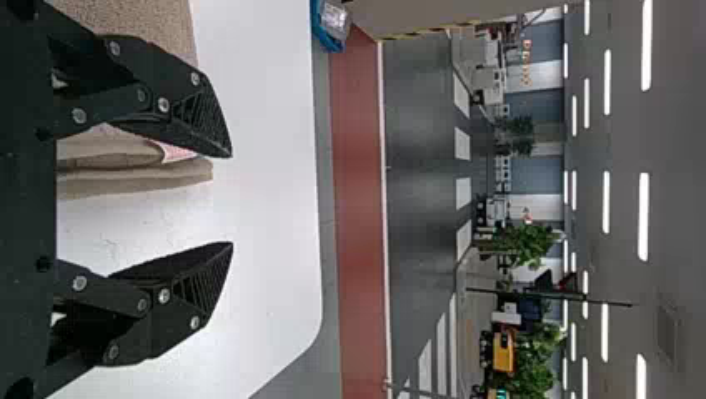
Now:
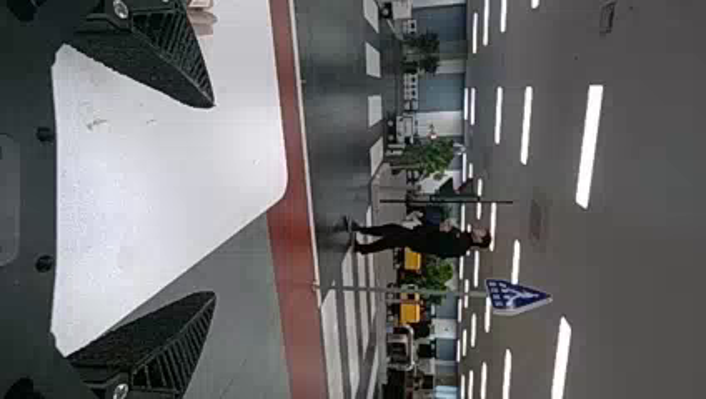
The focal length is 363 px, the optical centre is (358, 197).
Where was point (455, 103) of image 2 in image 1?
[553, 186]
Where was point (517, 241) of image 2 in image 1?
[639, 356]
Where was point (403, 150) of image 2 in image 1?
[494, 234]
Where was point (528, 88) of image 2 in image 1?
[643, 175]
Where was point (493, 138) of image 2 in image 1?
[601, 227]
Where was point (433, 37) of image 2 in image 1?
[527, 120]
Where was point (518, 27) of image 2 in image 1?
[625, 109]
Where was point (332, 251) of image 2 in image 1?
[408, 343]
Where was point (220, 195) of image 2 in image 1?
[204, 370]
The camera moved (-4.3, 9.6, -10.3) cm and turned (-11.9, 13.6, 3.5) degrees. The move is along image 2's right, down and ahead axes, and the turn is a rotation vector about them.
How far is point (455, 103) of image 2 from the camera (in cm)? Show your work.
Same point in image 1: (553, 186)
Lens distortion: small
Without the rotation = (553, 186) rotated by (11.9, -13.6, -3.5) degrees = (454, 104)
Parallax in x = 454 - 455 = -1 px, too small to triangulate
Depth by eye ≈ 1267.0 cm
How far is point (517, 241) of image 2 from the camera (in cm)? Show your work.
Same point in image 1: (639, 356)
Lens distortion: small
Without the rotation = (639, 356) rotated by (11.9, -13.6, -3.5) degrees = (515, 246)
Parallax in y = 246 - 241 = 5 px, too small to triangulate
Depth by eye ≈ 681.4 cm
